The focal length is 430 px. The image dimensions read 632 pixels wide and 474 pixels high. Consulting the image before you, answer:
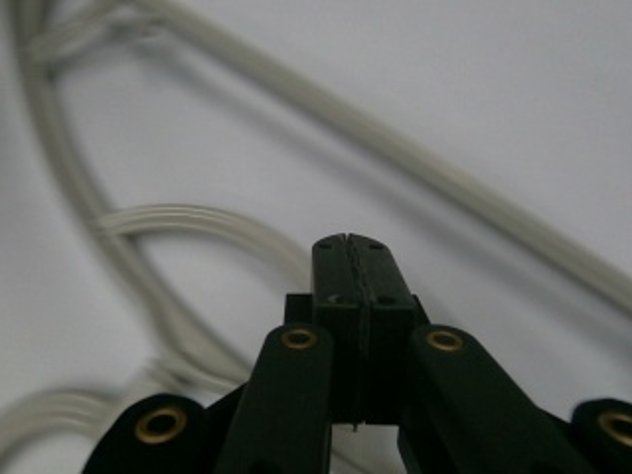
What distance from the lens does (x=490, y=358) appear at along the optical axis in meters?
0.065

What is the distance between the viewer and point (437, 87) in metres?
0.192

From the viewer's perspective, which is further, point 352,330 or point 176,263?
point 176,263

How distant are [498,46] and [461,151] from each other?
0.215 feet

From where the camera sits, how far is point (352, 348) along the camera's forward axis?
75 millimetres

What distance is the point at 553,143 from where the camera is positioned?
17.6 cm

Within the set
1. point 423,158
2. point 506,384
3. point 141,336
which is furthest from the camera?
point 423,158

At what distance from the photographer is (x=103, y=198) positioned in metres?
0.171

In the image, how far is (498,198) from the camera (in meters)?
0.165

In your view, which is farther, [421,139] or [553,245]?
[421,139]

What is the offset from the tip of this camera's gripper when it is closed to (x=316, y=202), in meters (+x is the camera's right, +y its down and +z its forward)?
(-0.005, -0.020, 0.055)

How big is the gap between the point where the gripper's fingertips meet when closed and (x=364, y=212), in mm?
56

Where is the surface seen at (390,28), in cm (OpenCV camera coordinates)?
(3.6, -10.2, 21.0)

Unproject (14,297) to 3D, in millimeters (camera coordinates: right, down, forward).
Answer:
(-111, 22, 153)

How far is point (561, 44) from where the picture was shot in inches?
7.93

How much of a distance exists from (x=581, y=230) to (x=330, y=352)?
0.439 feet

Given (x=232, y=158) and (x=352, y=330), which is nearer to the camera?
(x=352, y=330)

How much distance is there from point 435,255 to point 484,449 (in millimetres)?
112

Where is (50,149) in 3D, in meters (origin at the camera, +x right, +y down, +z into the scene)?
(-0.116, -0.039, 0.184)

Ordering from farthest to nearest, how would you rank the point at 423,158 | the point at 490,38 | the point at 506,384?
1. the point at 490,38
2. the point at 423,158
3. the point at 506,384

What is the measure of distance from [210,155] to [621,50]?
0.628 feet

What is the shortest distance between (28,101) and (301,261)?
154 mm

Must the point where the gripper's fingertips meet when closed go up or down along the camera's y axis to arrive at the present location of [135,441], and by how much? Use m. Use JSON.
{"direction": "down", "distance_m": 0.019}

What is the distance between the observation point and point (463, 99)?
0.188m

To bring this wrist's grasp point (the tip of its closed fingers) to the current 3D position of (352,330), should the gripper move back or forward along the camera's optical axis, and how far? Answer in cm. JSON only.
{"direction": "back", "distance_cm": 3.7}

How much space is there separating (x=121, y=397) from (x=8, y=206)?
3.81 inches

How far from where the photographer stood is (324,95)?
19.2 cm
